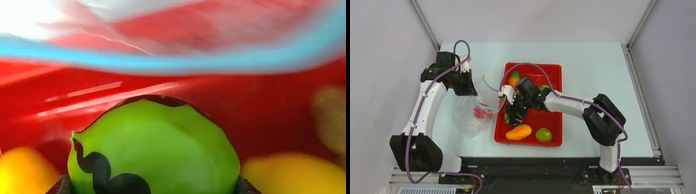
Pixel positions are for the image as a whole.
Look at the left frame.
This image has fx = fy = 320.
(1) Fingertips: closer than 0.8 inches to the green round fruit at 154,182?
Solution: no
